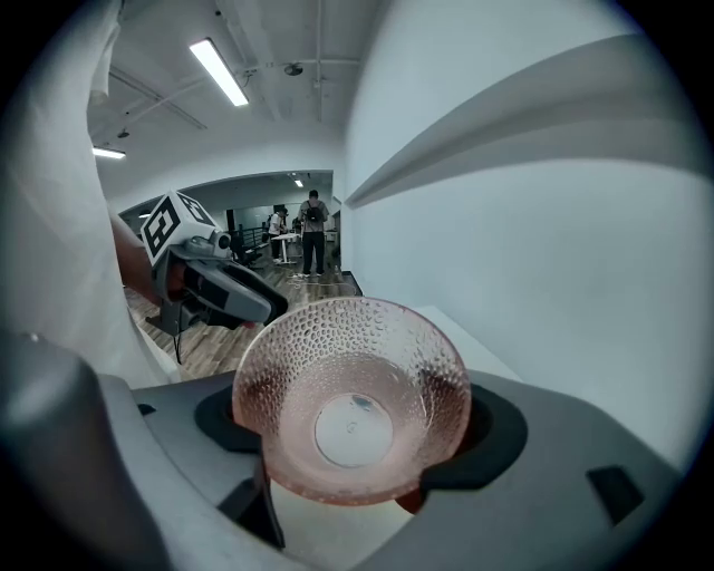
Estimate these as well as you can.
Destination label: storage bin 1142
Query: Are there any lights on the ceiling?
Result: Yes, there are bright rectangular lights on the ceiling.
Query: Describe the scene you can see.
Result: A translucent pink bowl-like vessel with a dimpled texture sits between the dark jaws of a gripper. To the left, a hand holds another gripper-like device topped with black-and-white square markers. Behind them is a white-walled room with a wood-look floor and people standing in the distance.
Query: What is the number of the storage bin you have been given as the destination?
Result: The destination is storage bin 1142.
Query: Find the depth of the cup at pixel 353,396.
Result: Approximately 0.3 feet.
